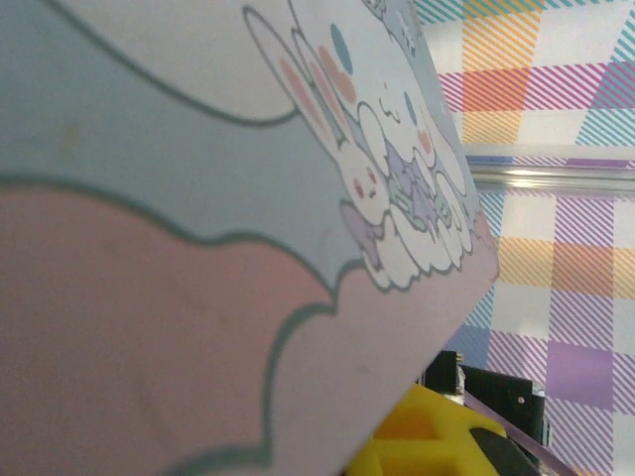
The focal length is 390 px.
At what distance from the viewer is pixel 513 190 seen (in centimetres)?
75.6

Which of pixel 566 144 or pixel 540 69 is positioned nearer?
pixel 540 69

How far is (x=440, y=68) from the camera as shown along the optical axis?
56.5 centimetres

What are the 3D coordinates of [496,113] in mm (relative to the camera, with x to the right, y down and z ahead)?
(297, -203, 623)

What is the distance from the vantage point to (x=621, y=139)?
0.608m

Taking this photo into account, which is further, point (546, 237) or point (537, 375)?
point (546, 237)

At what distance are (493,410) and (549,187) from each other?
468 millimetres

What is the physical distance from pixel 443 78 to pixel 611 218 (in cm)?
39.9

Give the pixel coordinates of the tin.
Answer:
(198, 198)

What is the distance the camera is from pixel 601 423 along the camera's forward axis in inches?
22.49

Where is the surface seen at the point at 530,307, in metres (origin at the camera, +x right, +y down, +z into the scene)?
(0.376, 0.118, 0.666)

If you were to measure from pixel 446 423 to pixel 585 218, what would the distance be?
0.782 meters

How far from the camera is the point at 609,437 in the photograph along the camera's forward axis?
0.563 m

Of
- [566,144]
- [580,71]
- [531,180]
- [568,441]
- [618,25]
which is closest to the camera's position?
[618,25]

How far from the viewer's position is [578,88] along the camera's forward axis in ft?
1.768

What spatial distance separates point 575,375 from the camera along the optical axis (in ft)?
1.984

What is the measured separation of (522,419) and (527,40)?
0.458 m

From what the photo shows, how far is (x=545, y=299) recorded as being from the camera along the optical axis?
663mm
